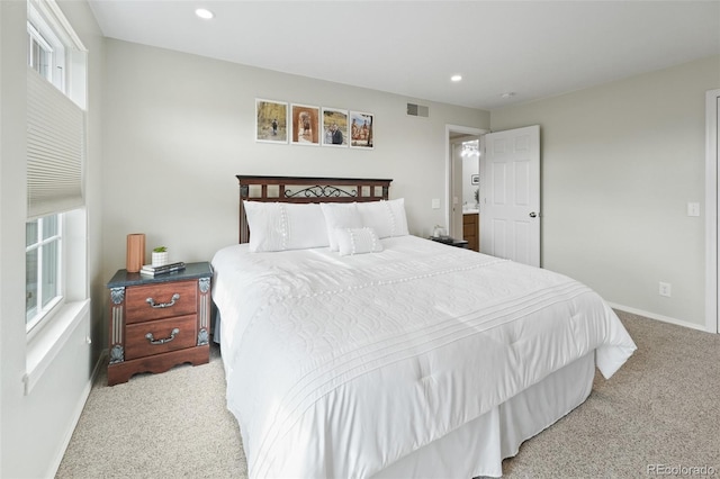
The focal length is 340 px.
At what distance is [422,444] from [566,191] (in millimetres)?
3931

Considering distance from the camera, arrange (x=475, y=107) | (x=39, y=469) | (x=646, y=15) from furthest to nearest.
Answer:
(x=475, y=107)
(x=646, y=15)
(x=39, y=469)

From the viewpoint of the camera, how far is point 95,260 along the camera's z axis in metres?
2.39

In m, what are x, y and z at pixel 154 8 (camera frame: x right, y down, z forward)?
(-1.36, -1.53, 2.28)

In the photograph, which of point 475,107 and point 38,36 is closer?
point 38,36

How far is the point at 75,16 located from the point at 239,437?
2491mm

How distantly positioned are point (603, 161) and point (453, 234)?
8.77 feet

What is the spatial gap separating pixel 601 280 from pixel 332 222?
317 centimetres

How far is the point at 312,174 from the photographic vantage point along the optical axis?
140 inches

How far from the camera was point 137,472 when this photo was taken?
60.8 inches

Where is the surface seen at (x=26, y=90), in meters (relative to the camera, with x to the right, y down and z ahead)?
(-1.20, -0.54, 1.24)

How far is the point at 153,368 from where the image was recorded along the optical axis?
239 cm

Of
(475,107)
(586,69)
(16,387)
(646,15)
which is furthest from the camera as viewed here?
(475,107)

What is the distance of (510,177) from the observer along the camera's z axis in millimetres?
4582

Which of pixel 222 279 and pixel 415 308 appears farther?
pixel 222 279

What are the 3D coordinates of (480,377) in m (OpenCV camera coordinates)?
(0.47, 0.54, 1.35)

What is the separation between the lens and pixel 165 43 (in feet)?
9.07

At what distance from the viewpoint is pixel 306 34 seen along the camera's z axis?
2.62 metres

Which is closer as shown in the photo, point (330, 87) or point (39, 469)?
point (39, 469)

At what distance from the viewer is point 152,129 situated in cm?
284

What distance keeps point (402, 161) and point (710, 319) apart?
10.9 ft

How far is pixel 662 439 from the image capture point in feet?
5.77

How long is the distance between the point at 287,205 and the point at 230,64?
4.58 ft
